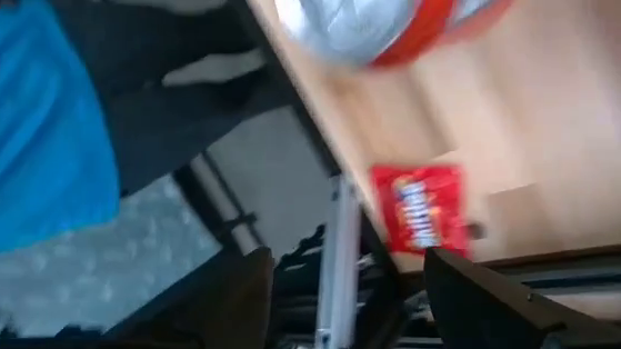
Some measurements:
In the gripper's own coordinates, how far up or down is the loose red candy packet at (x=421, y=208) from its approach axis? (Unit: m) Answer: down 0.048
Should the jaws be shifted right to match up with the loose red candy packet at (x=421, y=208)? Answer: Yep.
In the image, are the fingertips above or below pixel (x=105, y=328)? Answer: Above.
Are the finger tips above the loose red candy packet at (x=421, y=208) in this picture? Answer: Nope.
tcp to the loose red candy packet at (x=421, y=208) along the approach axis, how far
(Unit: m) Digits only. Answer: 0.162
